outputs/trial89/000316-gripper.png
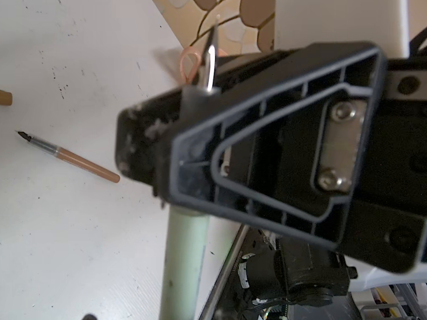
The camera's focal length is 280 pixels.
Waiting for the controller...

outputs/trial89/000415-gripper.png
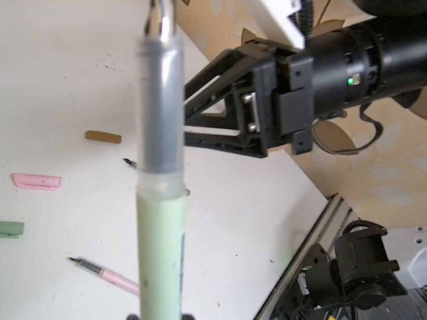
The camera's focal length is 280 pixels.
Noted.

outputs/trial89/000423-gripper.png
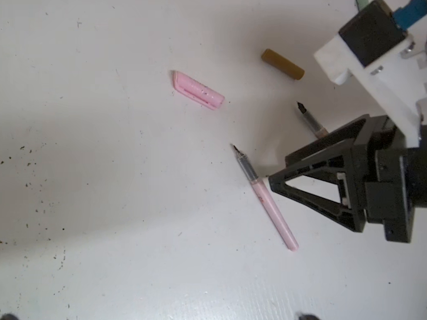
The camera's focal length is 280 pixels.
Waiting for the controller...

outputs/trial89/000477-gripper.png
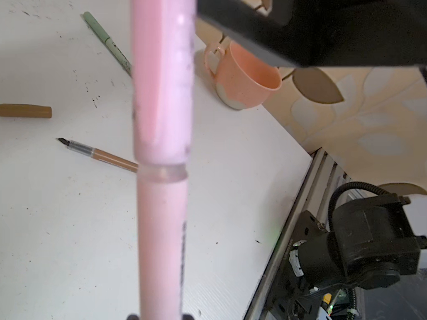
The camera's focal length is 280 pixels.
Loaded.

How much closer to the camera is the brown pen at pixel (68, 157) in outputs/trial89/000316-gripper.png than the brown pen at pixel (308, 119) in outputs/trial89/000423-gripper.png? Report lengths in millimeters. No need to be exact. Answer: 80 mm
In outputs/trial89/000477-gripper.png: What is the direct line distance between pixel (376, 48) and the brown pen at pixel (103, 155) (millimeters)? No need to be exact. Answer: About 287 mm
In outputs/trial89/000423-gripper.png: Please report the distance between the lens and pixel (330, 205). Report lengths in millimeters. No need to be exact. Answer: About 250 mm
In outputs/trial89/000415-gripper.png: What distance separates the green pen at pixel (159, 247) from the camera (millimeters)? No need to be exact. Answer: About 62 mm
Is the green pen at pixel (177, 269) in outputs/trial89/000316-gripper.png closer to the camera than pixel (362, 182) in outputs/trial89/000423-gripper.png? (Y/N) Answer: Y
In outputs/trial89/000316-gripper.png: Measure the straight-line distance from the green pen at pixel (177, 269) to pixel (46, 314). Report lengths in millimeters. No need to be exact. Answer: About 221 mm
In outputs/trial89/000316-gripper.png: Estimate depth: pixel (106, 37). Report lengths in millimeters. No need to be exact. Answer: About 422 mm
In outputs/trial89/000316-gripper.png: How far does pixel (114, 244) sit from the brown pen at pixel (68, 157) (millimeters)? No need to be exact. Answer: About 105 mm
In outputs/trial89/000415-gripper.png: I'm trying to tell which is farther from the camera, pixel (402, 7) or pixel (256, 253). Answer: Pixel (256, 253)
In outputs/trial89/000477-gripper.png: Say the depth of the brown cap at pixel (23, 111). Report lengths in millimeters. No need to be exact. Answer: About 285 mm
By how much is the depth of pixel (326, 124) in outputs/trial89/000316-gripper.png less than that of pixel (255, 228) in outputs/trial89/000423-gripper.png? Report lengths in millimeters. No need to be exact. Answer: 196 mm
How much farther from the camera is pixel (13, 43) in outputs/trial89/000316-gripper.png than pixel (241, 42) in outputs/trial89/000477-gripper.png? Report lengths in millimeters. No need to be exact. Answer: 186 mm
